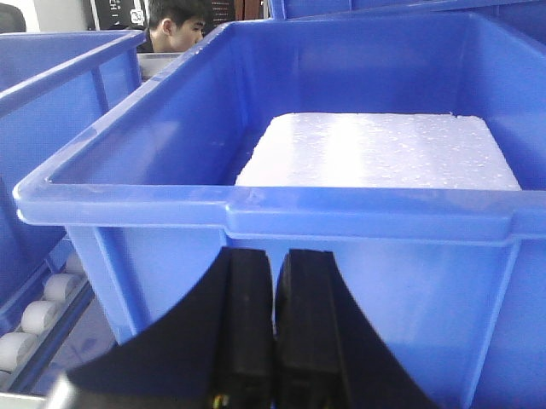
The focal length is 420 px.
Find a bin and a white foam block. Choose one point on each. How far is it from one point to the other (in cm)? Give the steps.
Bin: at (142, 195), depth ≈ 19.6 cm
White foam block: at (432, 151), depth ≈ 41.1 cm
Difference in the image plane ≈ 22.4 cm
Depth difference = 41.1 - 19.6 = 21.5 cm
Total distance = √(difference in the image plane² + depth difference²) = √(22.4² + 21.5²) = 31.0 cm
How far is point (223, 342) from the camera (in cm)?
8.0
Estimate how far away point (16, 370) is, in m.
0.314
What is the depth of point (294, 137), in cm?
46.5
